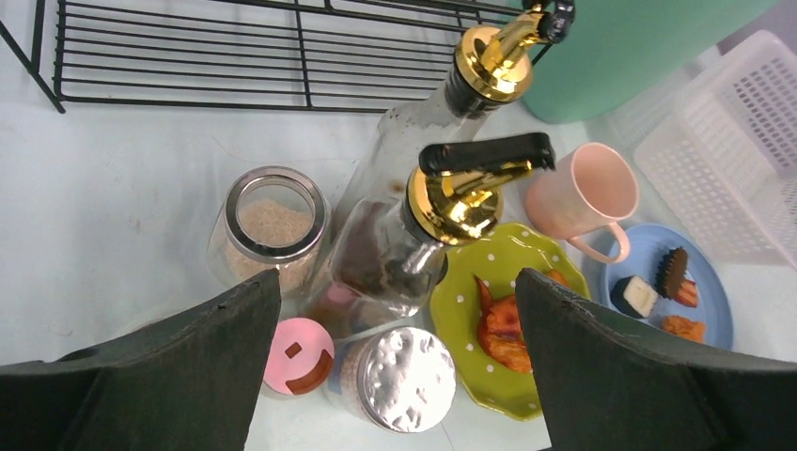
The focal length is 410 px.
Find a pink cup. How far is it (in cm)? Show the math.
Position in the image: (563, 213)
Opposite edges: (568, 241), (614, 151)
Size in the image = √((614 − 568)² + (241 − 151)²) = 101 px
True size ≈ 11.0 cm
Distance = focal length × true size / size in the image = 410 × 11.0 / 101 = 44.7 cm
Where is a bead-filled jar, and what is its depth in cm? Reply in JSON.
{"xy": [273, 220], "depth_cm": 31.8}
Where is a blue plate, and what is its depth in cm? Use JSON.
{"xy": [654, 239], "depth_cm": 51.9}
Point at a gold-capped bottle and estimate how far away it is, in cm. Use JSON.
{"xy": [488, 80], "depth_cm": 16.3}
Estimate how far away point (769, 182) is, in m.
0.66
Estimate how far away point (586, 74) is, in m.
0.45
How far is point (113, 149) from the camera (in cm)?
35.1
